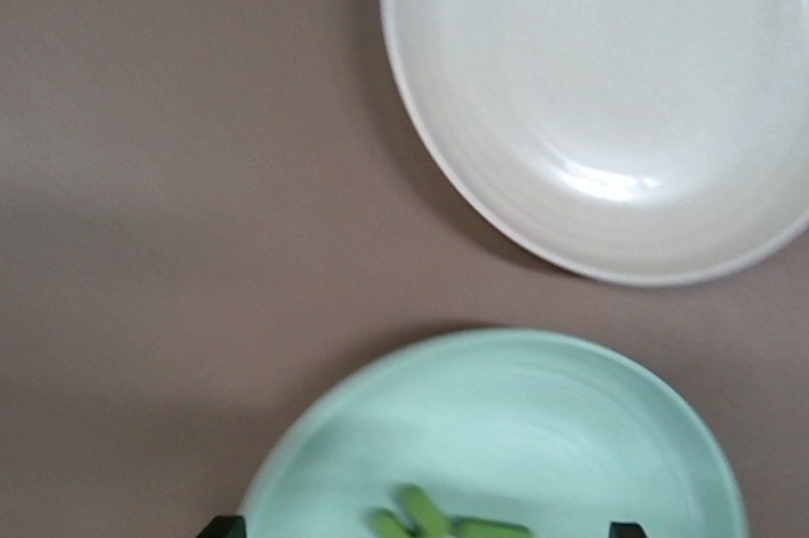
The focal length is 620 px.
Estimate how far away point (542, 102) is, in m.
0.236
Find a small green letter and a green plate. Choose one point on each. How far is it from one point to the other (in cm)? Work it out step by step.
Small green letter: at (428, 526), depth ≈ 23.5 cm
Green plate: at (537, 431), depth ≈ 24.5 cm
Offset in the image plane ≈ 5.5 cm
Depth offset = 24.5 − 23.5 = 1.0 cm
Total distance = √(offset in the image plane² + depth offset²) = √(5.5² + 1.0²) = 5.6 cm
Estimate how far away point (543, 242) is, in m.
0.224
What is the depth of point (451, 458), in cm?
24.0
